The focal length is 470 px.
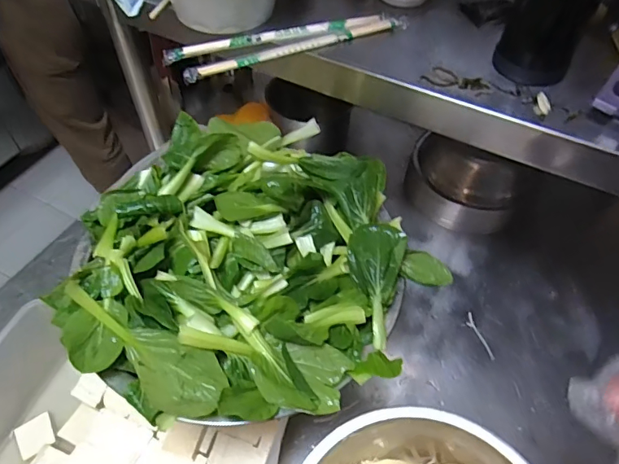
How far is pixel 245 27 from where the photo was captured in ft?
1.72

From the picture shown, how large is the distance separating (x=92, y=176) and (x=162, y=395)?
1.19 m

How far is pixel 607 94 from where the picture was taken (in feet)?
1.41

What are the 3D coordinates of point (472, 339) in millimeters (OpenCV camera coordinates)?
(212, 140, 622)

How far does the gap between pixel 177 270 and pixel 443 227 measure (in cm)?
47.0

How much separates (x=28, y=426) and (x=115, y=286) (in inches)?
10.79

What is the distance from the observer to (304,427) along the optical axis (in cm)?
54.2

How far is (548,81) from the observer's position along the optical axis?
485 mm

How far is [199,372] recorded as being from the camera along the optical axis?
35.0 cm

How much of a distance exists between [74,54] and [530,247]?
1.07 meters

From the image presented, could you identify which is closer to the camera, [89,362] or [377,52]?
[89,362]

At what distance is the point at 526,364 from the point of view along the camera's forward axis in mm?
598

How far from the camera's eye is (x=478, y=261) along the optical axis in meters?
0.69

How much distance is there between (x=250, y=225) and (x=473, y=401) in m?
0.35

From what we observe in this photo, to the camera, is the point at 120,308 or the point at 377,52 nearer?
the point at 120,308

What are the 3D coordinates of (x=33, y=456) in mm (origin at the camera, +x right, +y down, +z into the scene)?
(-301, 245, 510)

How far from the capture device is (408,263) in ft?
1.44

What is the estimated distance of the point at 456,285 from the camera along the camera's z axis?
672 millimetres

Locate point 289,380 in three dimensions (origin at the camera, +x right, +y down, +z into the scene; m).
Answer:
(-0.015, 0.110, 0.349)

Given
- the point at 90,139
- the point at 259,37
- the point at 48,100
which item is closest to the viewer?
the point at 259,37

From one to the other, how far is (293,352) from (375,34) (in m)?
0.36

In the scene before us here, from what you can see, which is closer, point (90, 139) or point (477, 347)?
point (477, 347)

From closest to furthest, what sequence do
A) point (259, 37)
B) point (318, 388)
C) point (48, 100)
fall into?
point (318, 388), point (259, 37), point (48, 100)
